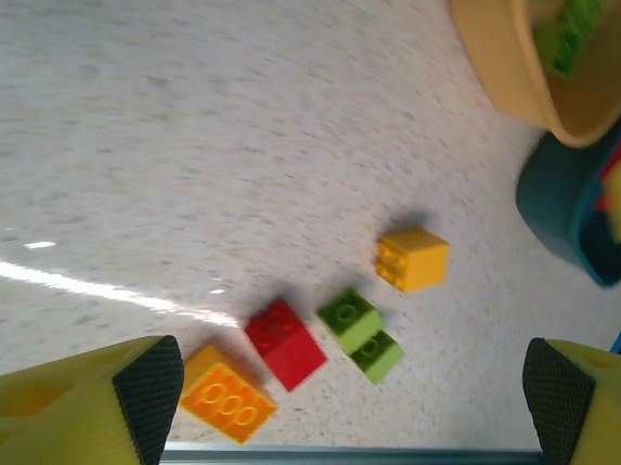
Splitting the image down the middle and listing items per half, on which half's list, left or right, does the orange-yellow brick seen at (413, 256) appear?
Right.

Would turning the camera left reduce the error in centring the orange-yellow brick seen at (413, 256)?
No.

